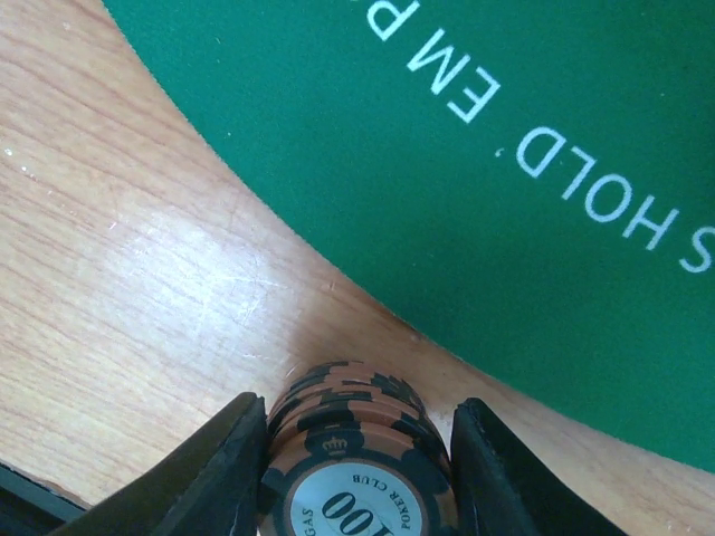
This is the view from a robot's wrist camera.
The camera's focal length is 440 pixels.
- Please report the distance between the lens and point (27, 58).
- Point (27, 58) sits about 10.2 cm away.
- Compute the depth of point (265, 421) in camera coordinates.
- Close to 9.4 cm.
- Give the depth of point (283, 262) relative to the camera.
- It's 10.6 cm away.
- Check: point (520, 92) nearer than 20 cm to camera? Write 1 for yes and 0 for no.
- 1
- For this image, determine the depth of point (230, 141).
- Roughly 9.9 cm from the viewpoint.
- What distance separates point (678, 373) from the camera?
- Its depth is about 10.2 cm.
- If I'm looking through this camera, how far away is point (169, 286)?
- Its depth is about 11.0 cm.
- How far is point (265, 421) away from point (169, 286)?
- Straight line: 4.3 cm.
